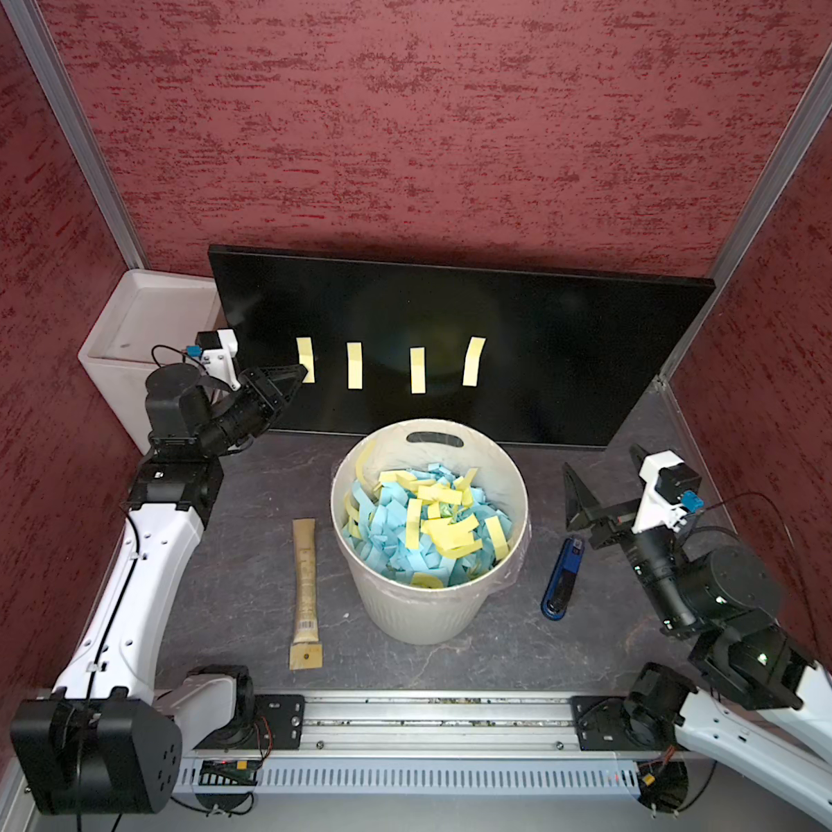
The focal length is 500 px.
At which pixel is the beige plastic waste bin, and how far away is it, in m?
(410, 613), 0.687 m
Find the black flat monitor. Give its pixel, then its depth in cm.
(528, 351), 123.6 cm
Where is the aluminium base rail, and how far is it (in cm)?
(362, 725), 76.8 cm
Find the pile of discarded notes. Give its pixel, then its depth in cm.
(429, 525), 70.2 cm
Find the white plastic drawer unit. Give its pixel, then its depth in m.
(148, 324), 0.988 m
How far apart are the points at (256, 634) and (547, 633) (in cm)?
48.7
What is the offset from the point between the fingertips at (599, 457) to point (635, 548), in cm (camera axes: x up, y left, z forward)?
-9.2, -1.0, -7.7
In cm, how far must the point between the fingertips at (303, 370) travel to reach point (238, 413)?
12.9
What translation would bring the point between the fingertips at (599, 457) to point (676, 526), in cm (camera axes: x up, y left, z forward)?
-6.1, -3.7, -11.0
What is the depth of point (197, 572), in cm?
91.0
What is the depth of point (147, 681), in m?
0.42
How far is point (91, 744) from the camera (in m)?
0.42
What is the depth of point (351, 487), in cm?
75.4
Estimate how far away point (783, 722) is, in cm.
48.0
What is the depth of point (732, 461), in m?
1.03
